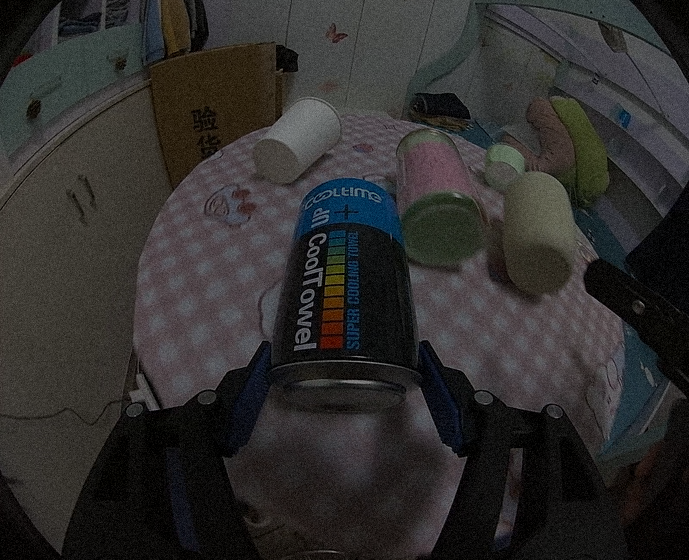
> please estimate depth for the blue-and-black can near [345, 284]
The blue-and-black can near [345, 284] sits about 0.098m away.
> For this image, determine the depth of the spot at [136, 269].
0.726m or so.
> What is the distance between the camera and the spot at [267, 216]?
0.212m, roughly.
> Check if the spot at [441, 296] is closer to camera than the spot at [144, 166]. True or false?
True
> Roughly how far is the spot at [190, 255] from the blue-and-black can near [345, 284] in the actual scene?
The distance is about 0.141m.
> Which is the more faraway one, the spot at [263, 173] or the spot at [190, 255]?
That would be the spot at [263, 173].
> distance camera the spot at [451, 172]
0.165m from the camera.
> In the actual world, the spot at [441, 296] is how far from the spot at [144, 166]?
I'd say 1.044m.
